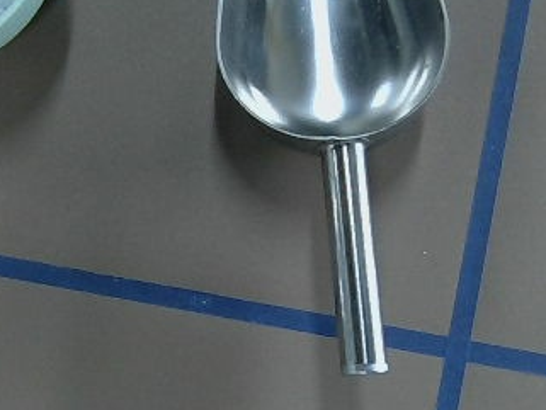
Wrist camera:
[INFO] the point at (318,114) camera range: 34cm.
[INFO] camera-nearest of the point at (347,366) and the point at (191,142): The point at (347,366).
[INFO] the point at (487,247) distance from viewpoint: 36cm.
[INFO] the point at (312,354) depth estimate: 36cm.
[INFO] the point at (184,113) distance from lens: 38cm.
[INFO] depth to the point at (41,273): 37cm.
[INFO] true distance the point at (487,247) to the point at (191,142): 15cm.
